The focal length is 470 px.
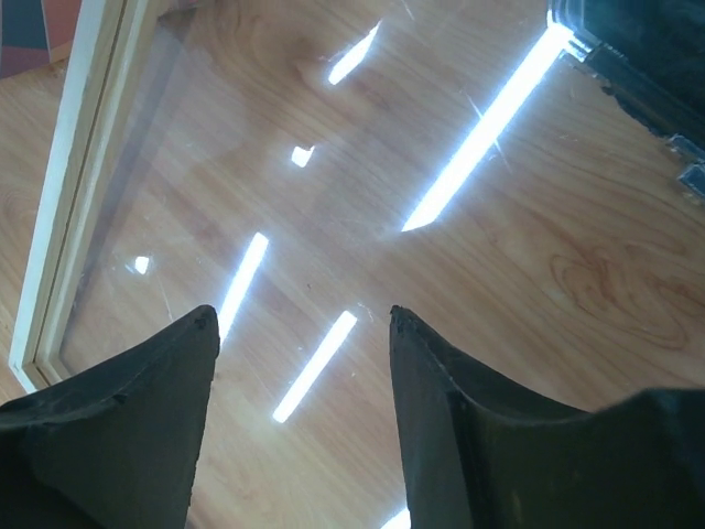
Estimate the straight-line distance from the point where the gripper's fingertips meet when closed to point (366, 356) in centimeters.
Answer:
6.2

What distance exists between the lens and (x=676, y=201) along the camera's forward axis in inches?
5.79

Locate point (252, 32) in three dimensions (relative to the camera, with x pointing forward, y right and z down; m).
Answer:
(0.197, -0.043, -0.099)

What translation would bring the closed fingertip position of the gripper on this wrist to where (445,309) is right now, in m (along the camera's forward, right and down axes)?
(0.035, 0.052, 0.000)

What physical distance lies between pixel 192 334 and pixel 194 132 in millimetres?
134

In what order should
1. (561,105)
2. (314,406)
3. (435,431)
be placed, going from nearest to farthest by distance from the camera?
(435,431) < (561,105) < (314,406)

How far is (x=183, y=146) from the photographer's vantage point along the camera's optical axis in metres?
0.225

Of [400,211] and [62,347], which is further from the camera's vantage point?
[62,347]

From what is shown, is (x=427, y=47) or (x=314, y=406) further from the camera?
(x=314, y=406)

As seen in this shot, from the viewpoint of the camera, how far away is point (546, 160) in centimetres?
16.0

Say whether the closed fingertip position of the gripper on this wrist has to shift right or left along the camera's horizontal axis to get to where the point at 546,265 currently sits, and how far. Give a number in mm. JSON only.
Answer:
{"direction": "right", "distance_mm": 83}

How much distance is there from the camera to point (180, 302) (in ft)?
0.802

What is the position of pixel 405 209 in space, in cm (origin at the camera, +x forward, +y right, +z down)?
(18.3, 2.0, -2.1)

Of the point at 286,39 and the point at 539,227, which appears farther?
the point at 286,39

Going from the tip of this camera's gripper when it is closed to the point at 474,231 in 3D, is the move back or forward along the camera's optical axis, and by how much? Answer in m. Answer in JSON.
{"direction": "forward", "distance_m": 0.026}

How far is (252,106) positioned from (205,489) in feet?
0.686

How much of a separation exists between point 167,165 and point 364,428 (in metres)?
0.158

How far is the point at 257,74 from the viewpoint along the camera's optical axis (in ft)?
0.657

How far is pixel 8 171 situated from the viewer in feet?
0.963

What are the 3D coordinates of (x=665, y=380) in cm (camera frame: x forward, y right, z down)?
(15.7, 9.9, 3.7)

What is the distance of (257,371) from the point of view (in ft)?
0.755

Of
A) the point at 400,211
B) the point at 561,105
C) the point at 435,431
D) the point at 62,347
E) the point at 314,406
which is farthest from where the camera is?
the point at 62,347

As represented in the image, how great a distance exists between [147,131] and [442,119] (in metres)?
0.151

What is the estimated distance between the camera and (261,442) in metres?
0.237

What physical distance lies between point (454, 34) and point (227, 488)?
0.800 ft

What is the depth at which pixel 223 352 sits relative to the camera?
23.8 centimetres

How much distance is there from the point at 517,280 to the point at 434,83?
2.98 inches
